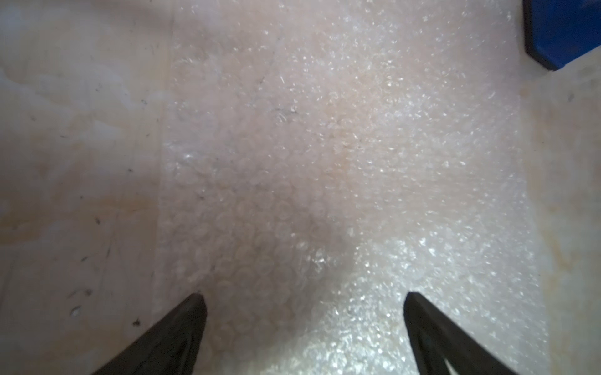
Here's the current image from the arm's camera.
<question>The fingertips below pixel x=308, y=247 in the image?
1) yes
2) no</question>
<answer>1</answer>
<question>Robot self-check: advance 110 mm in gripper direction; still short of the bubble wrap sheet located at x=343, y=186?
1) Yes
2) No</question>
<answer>2</answer>
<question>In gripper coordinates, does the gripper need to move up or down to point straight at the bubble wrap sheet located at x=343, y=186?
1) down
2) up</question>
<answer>2</answer>
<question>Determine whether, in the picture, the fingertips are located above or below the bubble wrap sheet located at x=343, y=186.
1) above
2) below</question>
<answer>2</answer>
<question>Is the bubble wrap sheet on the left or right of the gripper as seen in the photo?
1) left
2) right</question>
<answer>2</answer>
